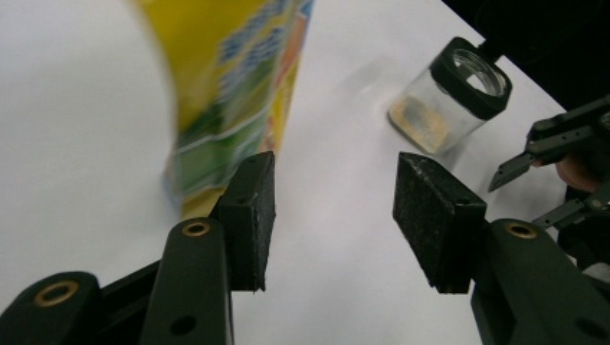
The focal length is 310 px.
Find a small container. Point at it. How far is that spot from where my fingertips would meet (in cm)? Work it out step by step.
Where the fingertips would meet: at (333, 178), depth ≈ 11.2 cm
Small container: at (453, 98), depth ≈ 26.9 cm
Ahead = object depth - fingertip depth = 26.9 - 11.2 = 15.7 cm
Right of the fingertips ≈ 11.9 cm
Down from the fingertips ≈ -6.6 cm
Straight-line distance = √(ahead² + right² + down²) = √(15.7² + 11.9² + (-6.6)²) = 20.8 cm
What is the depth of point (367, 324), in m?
0.215
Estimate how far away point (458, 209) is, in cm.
7.1
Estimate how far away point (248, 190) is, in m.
0.080
